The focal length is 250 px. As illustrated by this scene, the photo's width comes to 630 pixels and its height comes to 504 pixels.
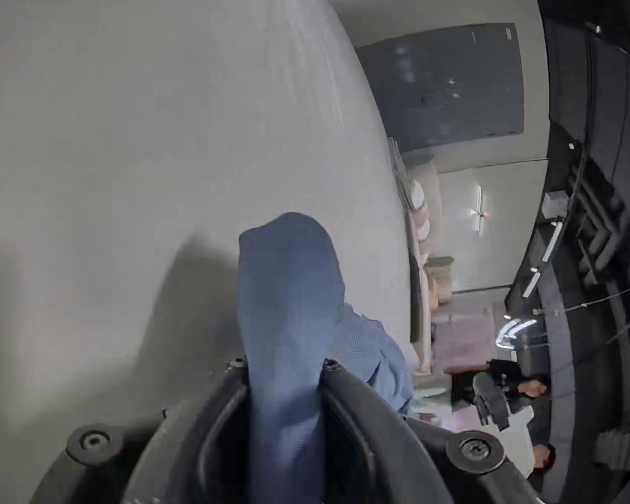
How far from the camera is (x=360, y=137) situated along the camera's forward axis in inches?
25.36

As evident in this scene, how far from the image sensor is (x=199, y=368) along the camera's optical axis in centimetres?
13.1

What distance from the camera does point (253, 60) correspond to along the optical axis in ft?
0.683

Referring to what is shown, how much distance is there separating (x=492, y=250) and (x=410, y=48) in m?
3.847

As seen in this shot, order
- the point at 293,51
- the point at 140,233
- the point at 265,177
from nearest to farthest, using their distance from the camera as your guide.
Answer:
the point at 140,233 < the point at 265,177 < the point at 293,51

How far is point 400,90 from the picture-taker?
229.5cm

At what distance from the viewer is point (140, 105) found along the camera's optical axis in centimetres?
10.4

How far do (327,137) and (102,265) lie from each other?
1.255ft

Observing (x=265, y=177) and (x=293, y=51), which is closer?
(x=265, y=177)

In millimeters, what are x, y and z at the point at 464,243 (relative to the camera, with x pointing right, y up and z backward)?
(2786, 150, -4032)

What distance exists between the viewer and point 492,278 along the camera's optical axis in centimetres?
472.8

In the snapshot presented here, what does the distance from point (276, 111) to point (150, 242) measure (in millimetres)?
208

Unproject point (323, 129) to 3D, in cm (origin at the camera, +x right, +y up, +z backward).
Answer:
(1.8, 20.5, -38.0)

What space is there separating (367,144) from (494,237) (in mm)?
4351

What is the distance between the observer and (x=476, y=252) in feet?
13.615

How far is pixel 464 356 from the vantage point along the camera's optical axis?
550.4 cm

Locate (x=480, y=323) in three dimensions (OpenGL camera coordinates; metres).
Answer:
(4.571, -1.952, -5.617)

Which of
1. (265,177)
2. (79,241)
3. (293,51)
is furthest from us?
(293,51)

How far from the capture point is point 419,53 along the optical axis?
1.880 m

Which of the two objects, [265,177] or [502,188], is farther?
[502,188]

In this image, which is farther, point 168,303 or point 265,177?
point 265,177

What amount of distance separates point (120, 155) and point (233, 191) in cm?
9.1

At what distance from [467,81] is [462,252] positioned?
314.4 centimetres
